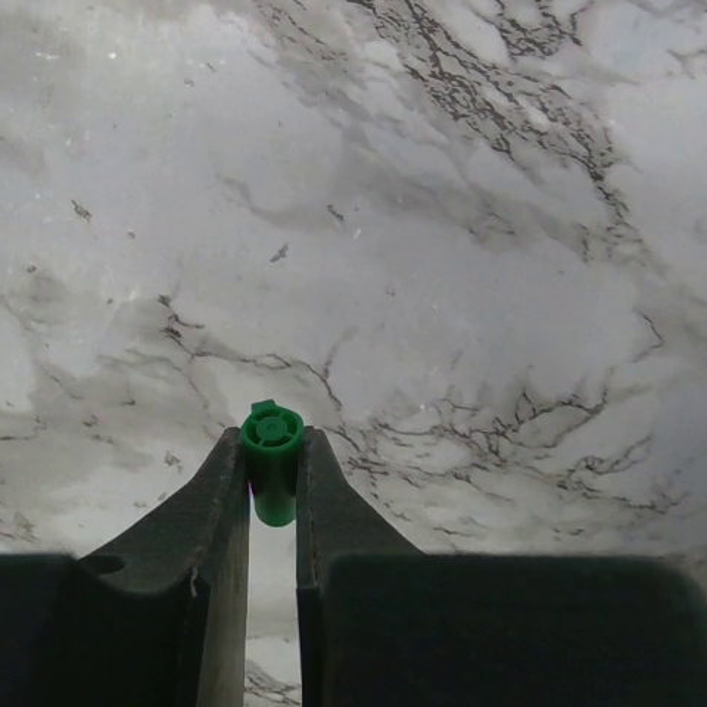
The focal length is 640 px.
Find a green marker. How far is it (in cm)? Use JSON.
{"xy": [273, 430], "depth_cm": 13.3}
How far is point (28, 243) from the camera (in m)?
0.17
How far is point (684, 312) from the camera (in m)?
0.20
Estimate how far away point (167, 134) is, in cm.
16.8
